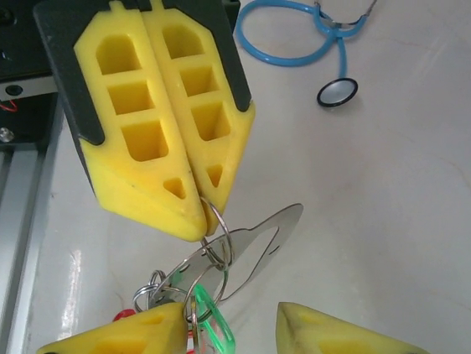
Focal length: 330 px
If a wiper moved rightward across the whole photo, which would it pass later, the keys seen at 265,242 or the blue-tubed stethoscope seen at 336,92?
Answer: the blue-tubed stethoscope
After a horizontal flip (left swapped with right), which half of the image would the blue-tubed stethoscope seen at 336,92 be in, left or right?
Answer: left
